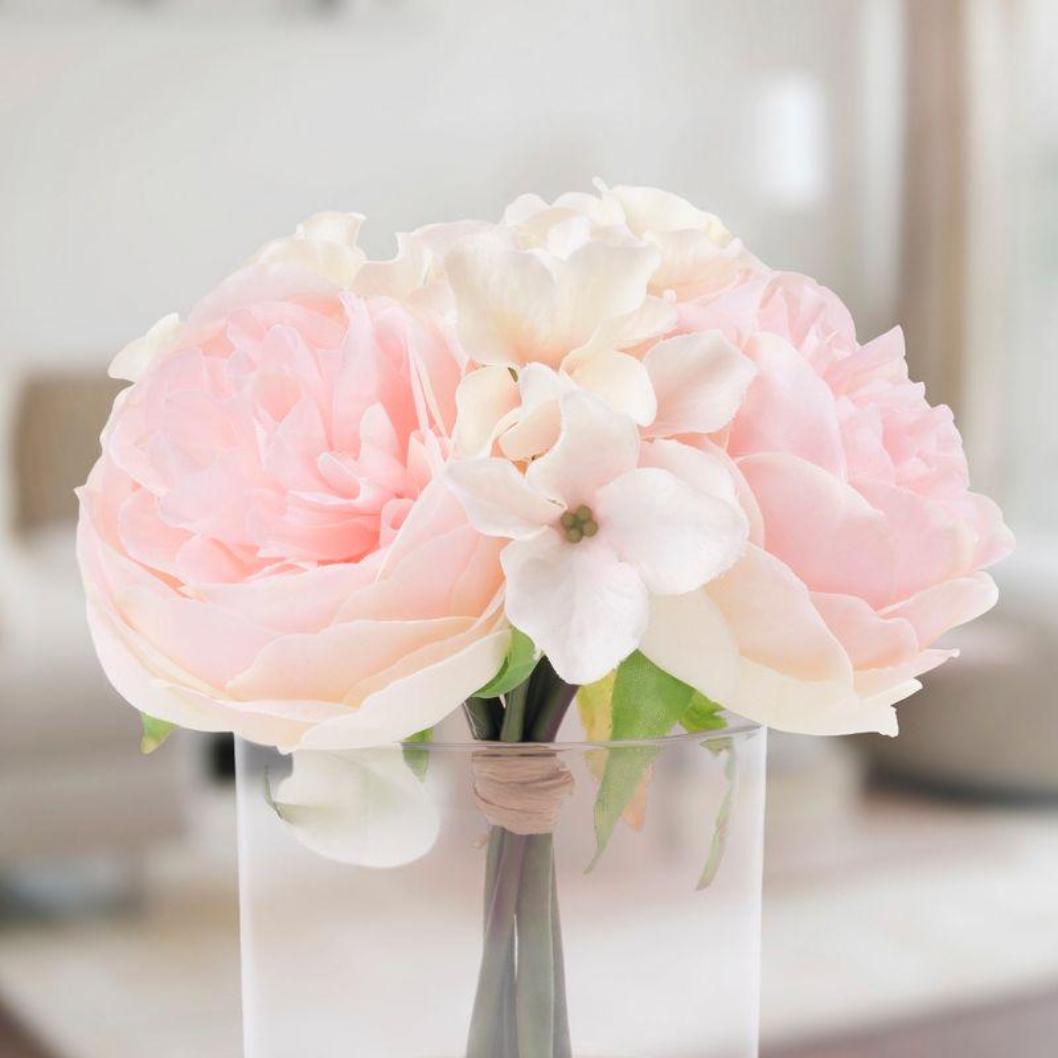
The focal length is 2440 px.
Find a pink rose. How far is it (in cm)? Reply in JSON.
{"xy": [288, 523], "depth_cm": 50.7}
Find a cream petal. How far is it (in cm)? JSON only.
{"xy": [413, 697], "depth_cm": 49.4}
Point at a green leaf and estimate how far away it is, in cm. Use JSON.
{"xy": [634, 722], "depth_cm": 52.3}
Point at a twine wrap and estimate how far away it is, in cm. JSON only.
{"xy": [520, 790], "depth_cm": 51.0}
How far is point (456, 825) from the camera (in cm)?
51.2
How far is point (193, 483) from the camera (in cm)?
50.9
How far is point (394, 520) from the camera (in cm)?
50.8
